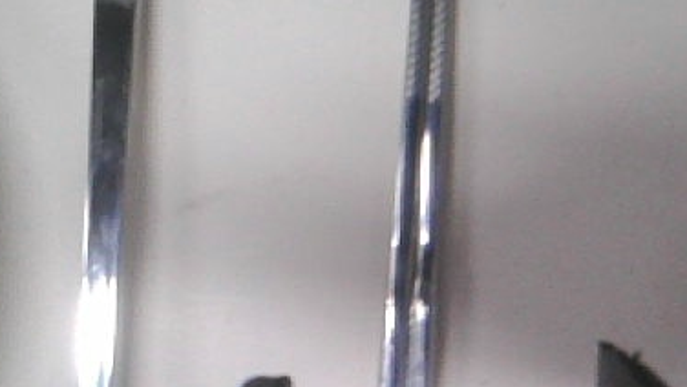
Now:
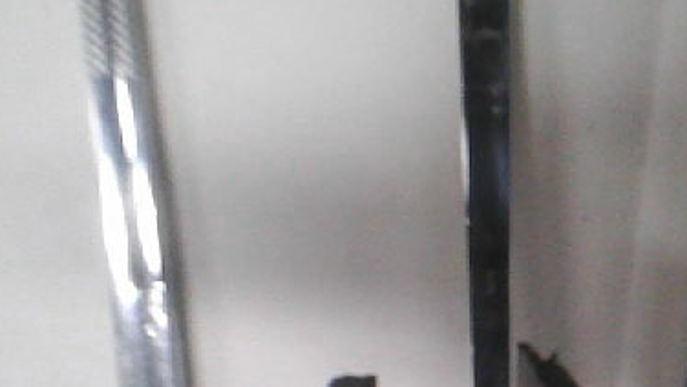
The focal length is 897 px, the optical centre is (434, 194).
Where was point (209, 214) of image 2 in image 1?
[478, 219]
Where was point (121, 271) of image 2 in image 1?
[398, 261]
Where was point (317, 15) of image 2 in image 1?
[595, 58]
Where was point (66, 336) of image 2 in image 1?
[340, 316]
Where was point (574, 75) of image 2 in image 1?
out of view
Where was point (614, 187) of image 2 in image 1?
out of view
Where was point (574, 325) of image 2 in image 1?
out of view
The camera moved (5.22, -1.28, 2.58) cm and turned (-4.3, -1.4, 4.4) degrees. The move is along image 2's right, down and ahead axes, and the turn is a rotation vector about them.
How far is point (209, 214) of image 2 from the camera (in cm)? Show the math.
Same point in image 1: (478, 219)
Lens distortion: small
Without the rotation = (478, 219) rotated by (4.3, 1.4, -4.4) degrees = (499, 147)
Disparity in x = 499 - 209 = 290 px
Pixels from centre = 499 - 434 = 65 px
Depth = (focal length * move right - pixels from centre * move ahead) / disparity = (897 * 5.22 - 65 * 2.58) / 290 = (4682.34 - 167.7) / 290 = 4514.64 / 290 = 15.6 cm
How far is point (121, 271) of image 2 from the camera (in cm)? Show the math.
Same point in image 1: (398, 261)
Lens distortion: small
Without the rotation = (398, 261) rotated by (4.3, 1.4, -4.4) degrees = (423, 195)
Disparity in x = 423 - 121 = 302 px
Pixels from centre = 423 - 434 = -11 px
Depth = (focal length * move right - pixels from centre * move ahead) / disparity = (897 * 5.22 - (-11) * 2.58) / 302 = (4682.34 - (-28.38)) / 302 = 4710.72 / 302 = 15.6 cm
